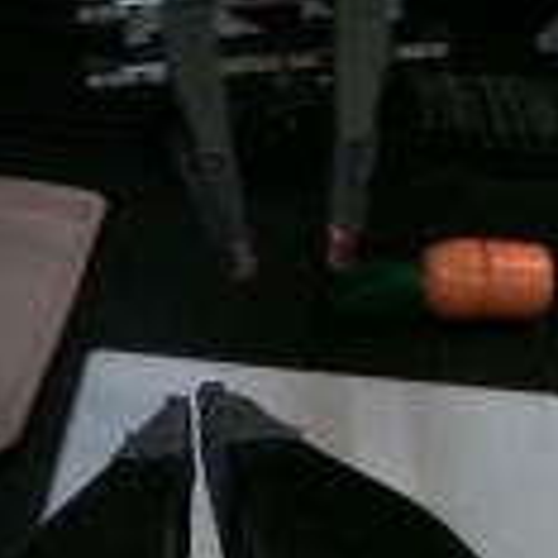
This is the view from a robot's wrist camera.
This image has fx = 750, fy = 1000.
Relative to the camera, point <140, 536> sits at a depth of 0.089 metres.
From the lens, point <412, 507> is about 0.093 metres away.
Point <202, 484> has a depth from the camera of 0.359 metres.
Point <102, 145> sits 0.609 metres from the camera.
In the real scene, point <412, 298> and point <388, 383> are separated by 0.052 metres, point to point.
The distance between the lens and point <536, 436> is 0.406 metres.
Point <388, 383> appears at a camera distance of 0.425 metres.
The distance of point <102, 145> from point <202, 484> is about 0.315 metres.
